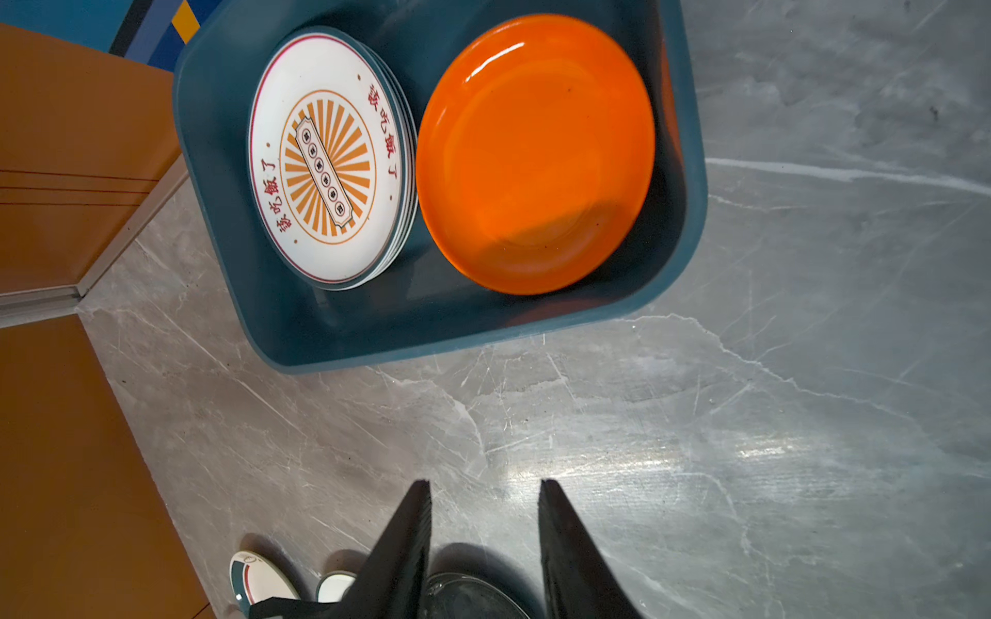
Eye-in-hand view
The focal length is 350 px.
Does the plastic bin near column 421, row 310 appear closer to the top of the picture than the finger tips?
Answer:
yes
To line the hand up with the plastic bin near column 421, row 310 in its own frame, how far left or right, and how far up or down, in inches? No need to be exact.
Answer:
2 in to the left; 2 in down
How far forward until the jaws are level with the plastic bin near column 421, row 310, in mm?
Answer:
203 mm
